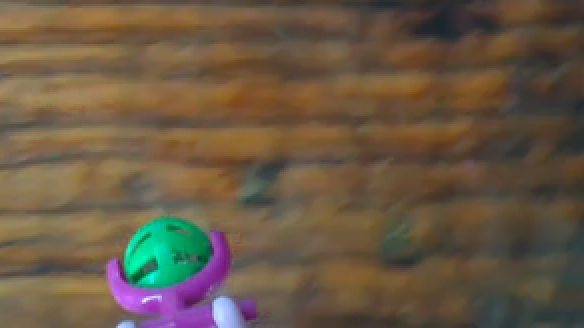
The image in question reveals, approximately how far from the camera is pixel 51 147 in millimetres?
455

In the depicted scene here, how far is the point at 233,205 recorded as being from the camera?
466mm

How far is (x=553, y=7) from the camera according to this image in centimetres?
45.7

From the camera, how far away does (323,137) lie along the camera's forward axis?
46.3 cm

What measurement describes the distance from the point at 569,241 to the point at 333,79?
147 mm

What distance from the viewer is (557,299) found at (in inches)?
19.12

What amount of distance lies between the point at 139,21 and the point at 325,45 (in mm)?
94

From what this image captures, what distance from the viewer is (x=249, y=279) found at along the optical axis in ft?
1.555

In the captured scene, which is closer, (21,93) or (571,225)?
(21,93)

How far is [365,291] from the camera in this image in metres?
0.479

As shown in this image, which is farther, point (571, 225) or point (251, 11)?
point (571, 225)

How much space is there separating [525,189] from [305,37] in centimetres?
13.7

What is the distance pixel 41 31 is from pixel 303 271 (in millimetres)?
182

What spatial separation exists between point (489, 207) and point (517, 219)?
0.62 inches

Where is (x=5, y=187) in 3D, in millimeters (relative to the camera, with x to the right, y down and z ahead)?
(-148, 12, 457)

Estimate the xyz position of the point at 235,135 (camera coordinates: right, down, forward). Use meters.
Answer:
(-0.029, -0.015, 0.459)

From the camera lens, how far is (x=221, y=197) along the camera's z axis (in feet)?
1.526

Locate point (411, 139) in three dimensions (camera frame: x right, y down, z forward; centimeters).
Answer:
(6.0, -1.3, 46.5)

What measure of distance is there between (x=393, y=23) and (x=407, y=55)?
0.018 meters

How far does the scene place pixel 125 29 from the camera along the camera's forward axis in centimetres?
44.6
